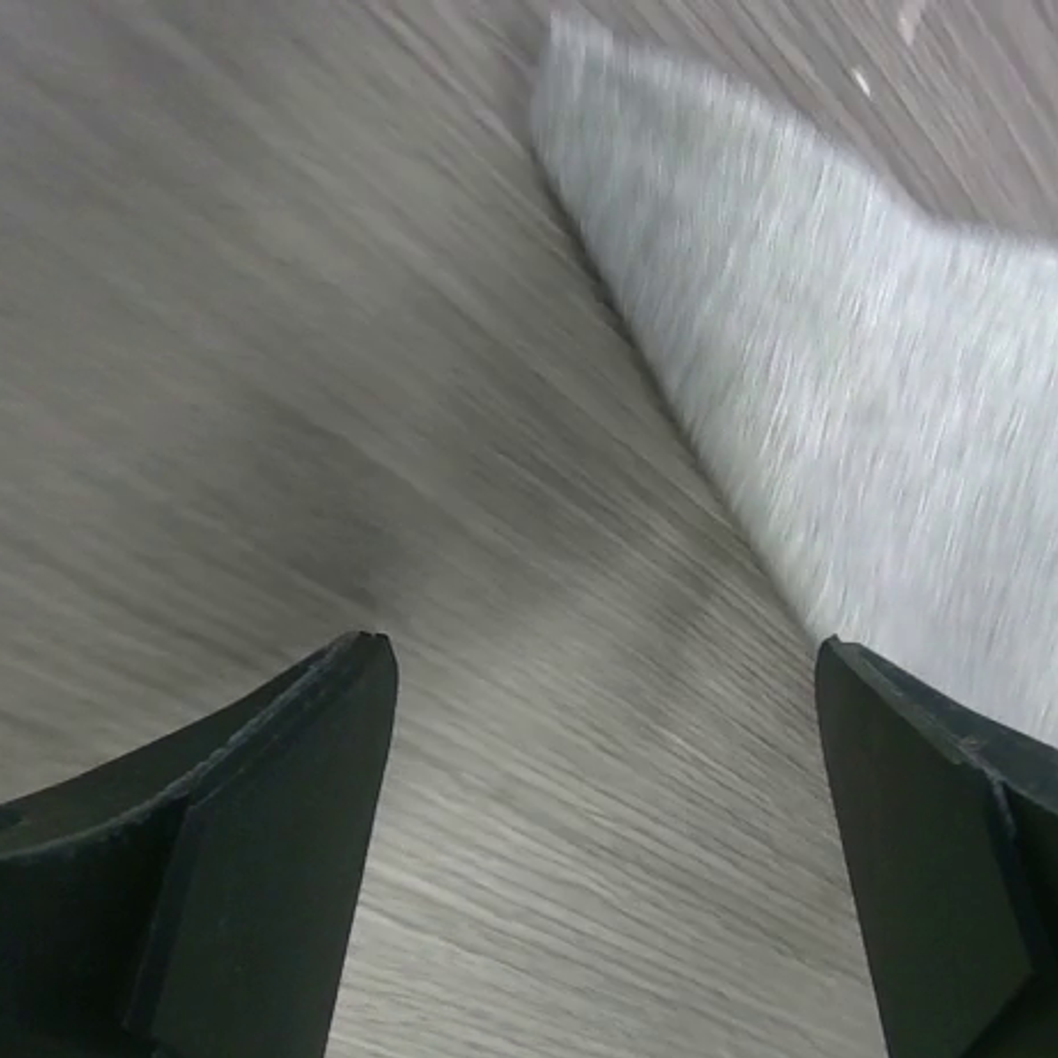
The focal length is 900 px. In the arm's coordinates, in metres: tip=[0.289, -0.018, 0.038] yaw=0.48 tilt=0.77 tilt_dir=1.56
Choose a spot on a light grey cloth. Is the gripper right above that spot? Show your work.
Light grey cloth: pixel (1038, 471)
Spot straight below the gripper: (546, 622)
Offset right in the picture: about 0.127 m
Offset up in the picture: about 0.023 m
Picture right, in the arm's axes = (cos(yaw), sin(yaw)) = (cos(0.48), sin(0.48)) = (0.887, 0.462)
Picture up, in the arm's axes = (-sin(yaw), cos(yaw)) = (-0.462, 0.887)
Move = offset right * picture right + offset up * picture up = 0.127 * (0.887, 0.462) + 0.023 * (-0.462, 0.887) = (0.102, 0.079) m
Goal = tip + move = (0.289, -0.018) + (0.102, 0.079) = (0.391, 0.061) m
Distance to move = sqrt(0.102^2 + 0.079^2) = 0.129 m
Lined up (within 0.02 m)? 0.129 >= 0.02, so no
